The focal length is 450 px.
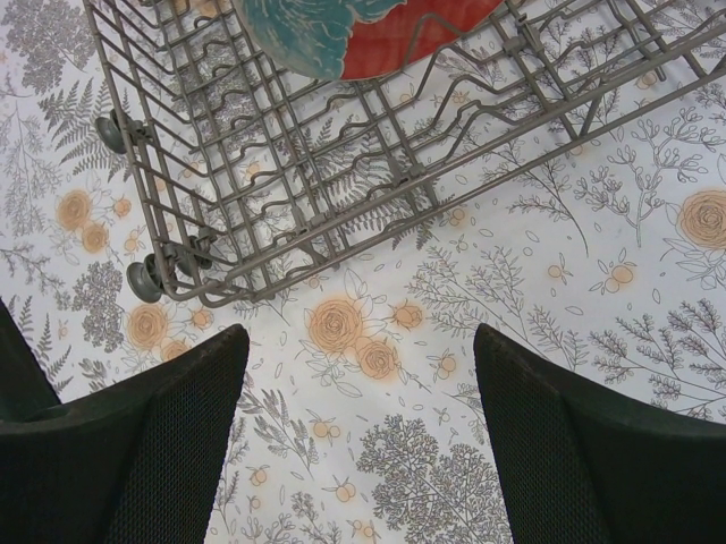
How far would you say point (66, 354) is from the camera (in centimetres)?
40.2

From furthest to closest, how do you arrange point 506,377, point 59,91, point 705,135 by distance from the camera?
point 59,91 → point 705,135 → point 506,377

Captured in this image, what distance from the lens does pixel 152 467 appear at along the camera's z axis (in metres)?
0.083

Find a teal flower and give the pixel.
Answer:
(311, 32)

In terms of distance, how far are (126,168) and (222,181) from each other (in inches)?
4.30

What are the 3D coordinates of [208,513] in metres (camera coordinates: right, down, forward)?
(-0.040, 0.061, 0.113)

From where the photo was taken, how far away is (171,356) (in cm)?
37.3

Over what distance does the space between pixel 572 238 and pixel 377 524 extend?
0.791ft

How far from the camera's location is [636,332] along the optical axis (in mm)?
287

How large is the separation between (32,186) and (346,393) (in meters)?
0.386

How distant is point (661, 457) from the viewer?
5.5 cm

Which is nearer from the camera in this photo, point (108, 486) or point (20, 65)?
point (108, 486)

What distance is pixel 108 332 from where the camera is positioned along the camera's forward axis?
1.293ft

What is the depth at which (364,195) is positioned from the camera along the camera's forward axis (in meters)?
0.350

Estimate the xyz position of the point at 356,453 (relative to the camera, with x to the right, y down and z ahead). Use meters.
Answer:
(-0.005, 0.128, 0.322)

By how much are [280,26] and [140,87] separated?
0.147 meters

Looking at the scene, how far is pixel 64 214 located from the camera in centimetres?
42.9

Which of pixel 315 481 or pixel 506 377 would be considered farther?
pixel 315 481
